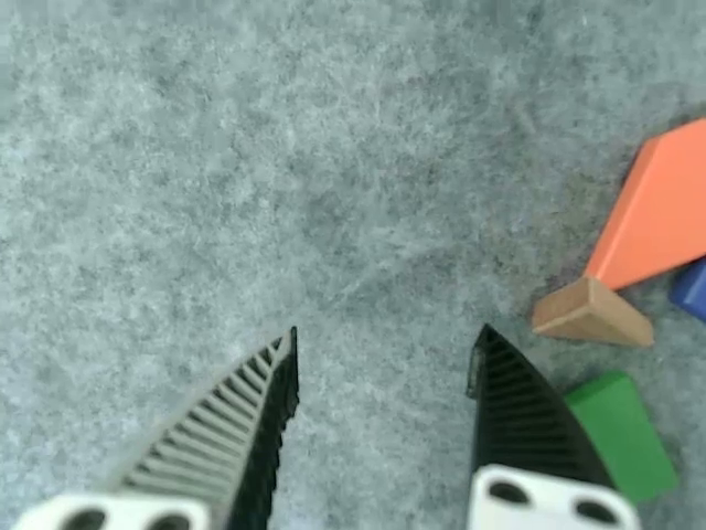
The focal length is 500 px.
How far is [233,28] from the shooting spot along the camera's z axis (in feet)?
0.447

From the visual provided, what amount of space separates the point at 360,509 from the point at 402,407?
0.033 metres

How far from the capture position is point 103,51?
5.35 inches

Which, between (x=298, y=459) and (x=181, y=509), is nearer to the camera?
(x=181, y=509)

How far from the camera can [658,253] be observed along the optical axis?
129 millimetres

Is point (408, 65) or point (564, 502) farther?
point (408, 65)

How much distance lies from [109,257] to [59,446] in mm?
57

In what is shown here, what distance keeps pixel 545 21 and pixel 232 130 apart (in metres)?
0.090

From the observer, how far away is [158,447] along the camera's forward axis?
0.086 meters

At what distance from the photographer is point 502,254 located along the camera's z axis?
140 mm

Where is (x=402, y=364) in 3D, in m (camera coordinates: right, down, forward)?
(0.017, 0.030, 0.142)

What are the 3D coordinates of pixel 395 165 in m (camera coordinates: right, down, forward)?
(0.015, -0.026, 0.138)

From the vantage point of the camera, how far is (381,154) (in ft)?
0.453

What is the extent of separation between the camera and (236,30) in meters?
0.136

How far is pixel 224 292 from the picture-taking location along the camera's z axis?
14.0cm

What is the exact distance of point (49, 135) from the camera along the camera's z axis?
0.450 feet

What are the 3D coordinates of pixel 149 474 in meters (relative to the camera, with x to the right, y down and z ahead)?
(-0.031, 0.035, 0.082)

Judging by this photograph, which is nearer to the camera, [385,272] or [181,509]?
[181,509]

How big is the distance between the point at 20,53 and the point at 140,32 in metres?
0.033

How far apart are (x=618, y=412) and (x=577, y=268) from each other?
3.9 centimetres

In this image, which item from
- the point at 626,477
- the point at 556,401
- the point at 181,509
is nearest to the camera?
the point at 181,509

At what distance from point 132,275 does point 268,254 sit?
38 millimetres

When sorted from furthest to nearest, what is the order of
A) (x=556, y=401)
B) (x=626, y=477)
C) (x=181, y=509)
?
(x=626, y=477), (x=556, y=401), (x=181, y=509)
